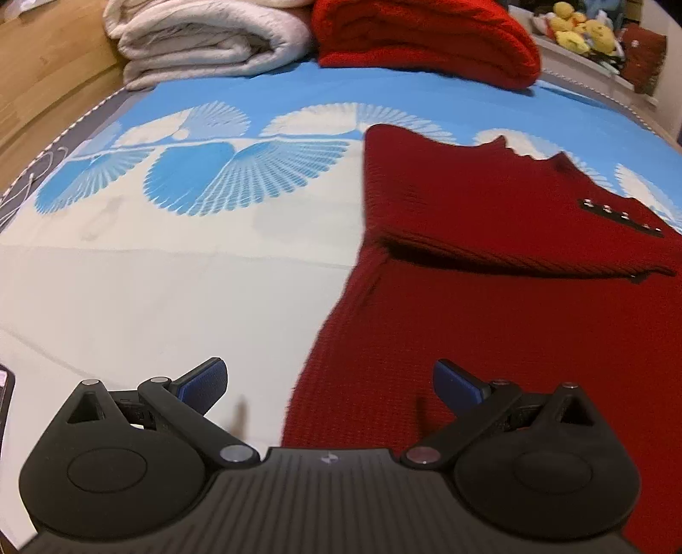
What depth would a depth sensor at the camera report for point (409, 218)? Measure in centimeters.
About 26.2 centimeters.
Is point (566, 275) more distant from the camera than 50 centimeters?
No.
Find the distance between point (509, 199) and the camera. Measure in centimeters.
About 29.1 centimeters from the camera.
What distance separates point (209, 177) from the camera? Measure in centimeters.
Around 36.3 centimeters.
